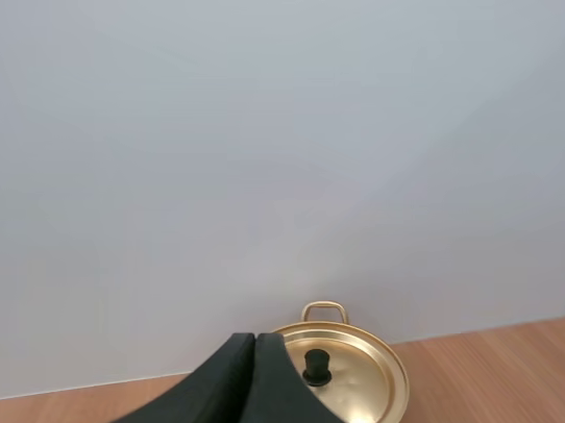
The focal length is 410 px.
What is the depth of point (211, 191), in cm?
39.9
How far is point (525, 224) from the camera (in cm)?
48.4
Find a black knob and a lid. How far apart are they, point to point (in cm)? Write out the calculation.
Black knob: at (316, 374), depth ≈ 37.1 cm
Lid: at (354, 374), depth ≈ 38.7 cm
Gap across the image ≈ 3.8 cm
Depth gap = 38.7 − 37.1 = 1.6 cm
Total distance = √(gap across the image² + depth gap²) = √(3.8² + 1.6²) = 4.1 cm
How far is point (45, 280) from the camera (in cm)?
41.4
